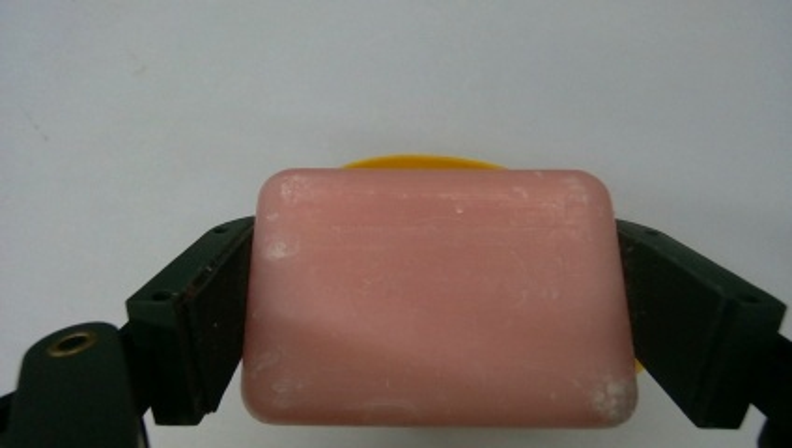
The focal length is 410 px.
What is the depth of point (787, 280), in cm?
16.7
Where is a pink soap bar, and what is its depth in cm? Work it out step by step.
Position in the image: (438, 303)
Edge pixels: (249, 298), (624, 298)
Size in pixels = 624 - 249 = 375 px
Physical size ≈ 7.4 cm
Distance from the camera = focal length × physical size / size in pixels = 410 × 7.4 / 375 = 8.1 cm
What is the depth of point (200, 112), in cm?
24.5
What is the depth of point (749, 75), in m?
0.207
